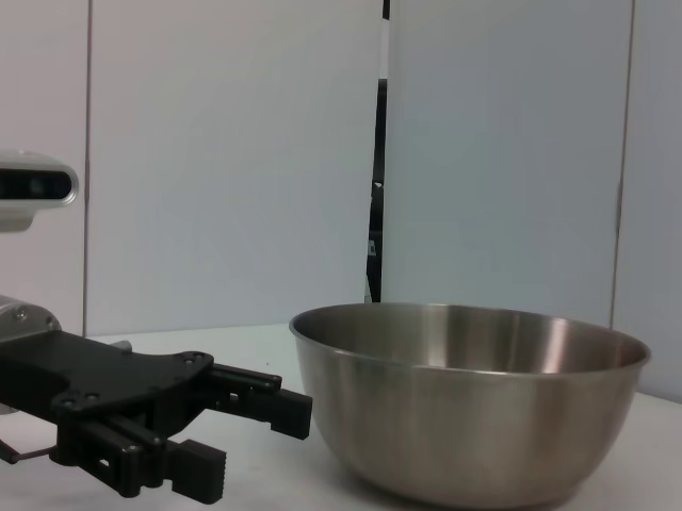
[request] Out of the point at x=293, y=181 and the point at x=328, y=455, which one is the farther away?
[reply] The point at x=293, y=181
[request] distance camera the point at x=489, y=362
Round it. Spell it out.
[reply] Nineteen inches
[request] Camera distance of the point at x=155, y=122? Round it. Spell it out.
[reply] Thirty-one inches
